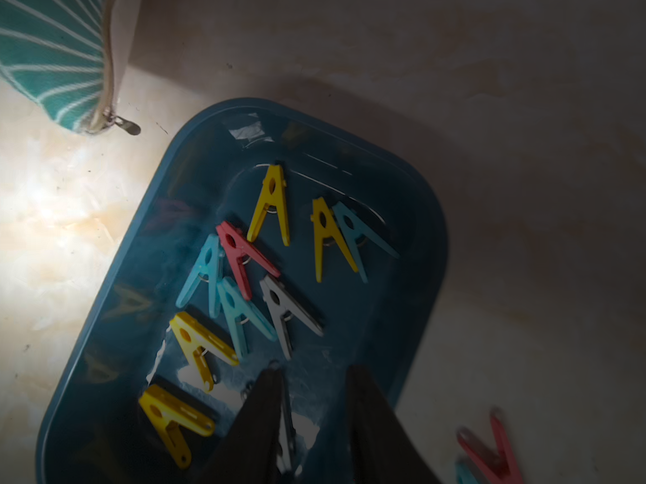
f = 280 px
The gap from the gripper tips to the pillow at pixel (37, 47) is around 18.6 cm.
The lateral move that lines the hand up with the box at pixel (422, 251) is 6.4 cm to the right.
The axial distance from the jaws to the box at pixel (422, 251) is 8.7 cm.
